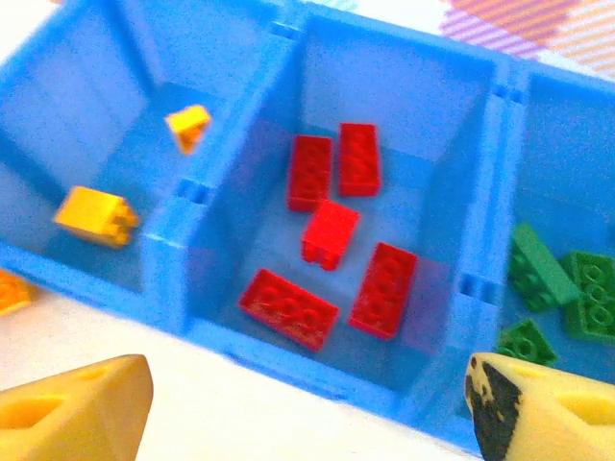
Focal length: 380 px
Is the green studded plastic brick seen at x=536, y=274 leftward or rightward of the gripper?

right

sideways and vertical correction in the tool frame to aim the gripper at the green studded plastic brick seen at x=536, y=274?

right 168 mm, then down 75 mm

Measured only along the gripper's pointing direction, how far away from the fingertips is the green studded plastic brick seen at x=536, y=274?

164 mm

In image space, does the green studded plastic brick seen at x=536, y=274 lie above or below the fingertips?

above

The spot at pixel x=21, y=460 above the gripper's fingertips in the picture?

no

